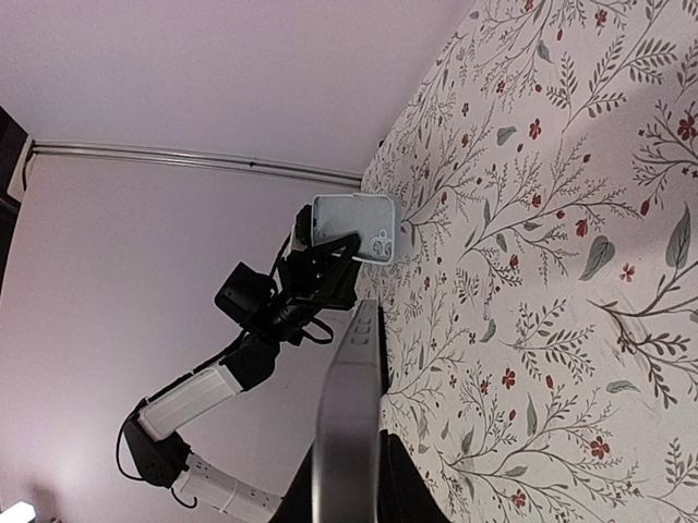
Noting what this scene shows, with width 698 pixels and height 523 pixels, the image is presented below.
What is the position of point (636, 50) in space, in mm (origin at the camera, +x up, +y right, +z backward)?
(128, 174, -155)

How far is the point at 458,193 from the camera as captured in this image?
15.42 inches

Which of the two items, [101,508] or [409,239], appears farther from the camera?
[101,508]

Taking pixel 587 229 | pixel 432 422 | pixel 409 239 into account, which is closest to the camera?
pixel 587 229

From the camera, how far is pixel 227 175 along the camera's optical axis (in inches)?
35.04

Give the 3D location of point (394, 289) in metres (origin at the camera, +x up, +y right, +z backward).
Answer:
(-0.045, 0.066, -0.567)

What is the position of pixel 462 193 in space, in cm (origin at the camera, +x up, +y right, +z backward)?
(7.1, 12.0, -38.2)

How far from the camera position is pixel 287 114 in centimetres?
70.1

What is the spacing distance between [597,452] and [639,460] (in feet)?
0.105

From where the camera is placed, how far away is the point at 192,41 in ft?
1.625

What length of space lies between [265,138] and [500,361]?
27.63 inches

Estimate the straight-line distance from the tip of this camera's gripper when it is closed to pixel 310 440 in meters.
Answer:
0.803

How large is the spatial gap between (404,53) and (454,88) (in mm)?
146

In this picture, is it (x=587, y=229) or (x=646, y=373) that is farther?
(x=587, y=229)

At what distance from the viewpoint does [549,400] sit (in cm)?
21.5

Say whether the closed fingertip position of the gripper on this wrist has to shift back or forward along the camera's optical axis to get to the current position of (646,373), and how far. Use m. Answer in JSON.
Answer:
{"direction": "forward", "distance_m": 0.052}

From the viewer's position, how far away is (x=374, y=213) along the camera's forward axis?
40.2cm

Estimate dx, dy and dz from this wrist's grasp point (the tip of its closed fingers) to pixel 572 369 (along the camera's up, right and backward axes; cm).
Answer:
(-1.7, 13.9, -10.7)

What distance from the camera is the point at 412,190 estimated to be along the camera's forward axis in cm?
53.8

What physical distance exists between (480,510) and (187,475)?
17.63 inches

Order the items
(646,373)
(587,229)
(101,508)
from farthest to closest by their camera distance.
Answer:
1. (101,508)
2. (587,229)
3. (646,373)

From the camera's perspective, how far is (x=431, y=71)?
19.69 inches

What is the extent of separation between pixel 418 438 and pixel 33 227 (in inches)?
40.09

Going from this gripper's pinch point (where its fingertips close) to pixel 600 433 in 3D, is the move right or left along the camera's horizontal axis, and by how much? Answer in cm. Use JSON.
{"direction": "right", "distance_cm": 14.3}

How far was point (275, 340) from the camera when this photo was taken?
0.503m

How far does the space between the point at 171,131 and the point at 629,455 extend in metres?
0.932
